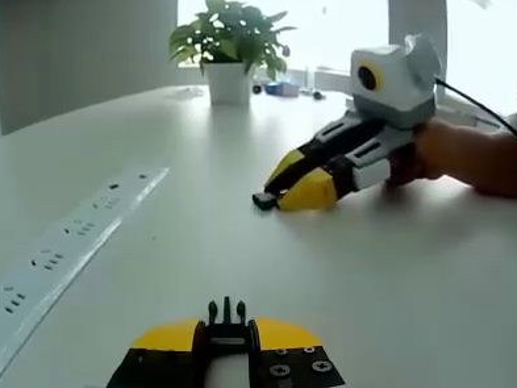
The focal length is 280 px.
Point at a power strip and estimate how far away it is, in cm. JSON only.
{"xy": [44, 270], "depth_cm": 15.7}
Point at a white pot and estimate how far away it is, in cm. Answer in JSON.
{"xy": [228, 79], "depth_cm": 75.5}
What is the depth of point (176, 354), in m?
0.081
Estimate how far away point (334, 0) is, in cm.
168.9
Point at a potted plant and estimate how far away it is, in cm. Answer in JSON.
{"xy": [230, 38], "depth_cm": 67.9}
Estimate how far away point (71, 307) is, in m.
0.132
